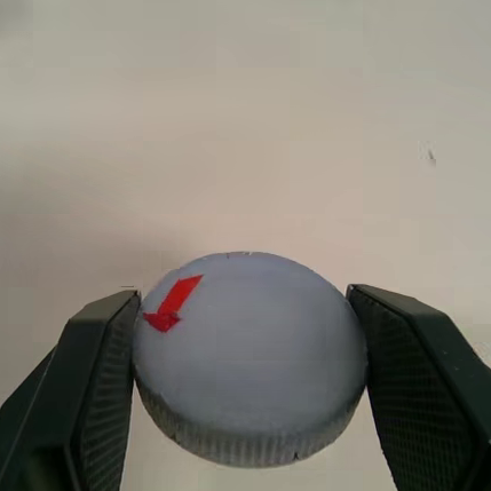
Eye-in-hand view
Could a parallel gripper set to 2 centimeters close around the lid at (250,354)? Nope.
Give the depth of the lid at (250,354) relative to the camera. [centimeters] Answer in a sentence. Along the camera's viewing axis, the lid at (250,354) is 8.1 centimeters out.
